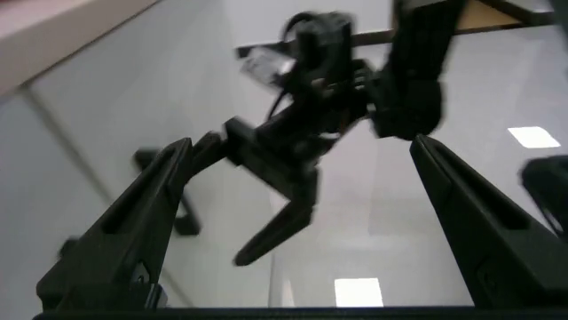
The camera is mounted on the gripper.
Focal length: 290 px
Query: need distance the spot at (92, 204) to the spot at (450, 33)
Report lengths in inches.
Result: 12.6 inches
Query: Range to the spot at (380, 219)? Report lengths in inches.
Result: 38.6 inches
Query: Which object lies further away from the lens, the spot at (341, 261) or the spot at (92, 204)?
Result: the spot at (341, 261)
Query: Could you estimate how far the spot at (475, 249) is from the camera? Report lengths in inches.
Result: 3.5 inches
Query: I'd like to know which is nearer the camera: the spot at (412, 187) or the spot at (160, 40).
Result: the spot at (160, 40)
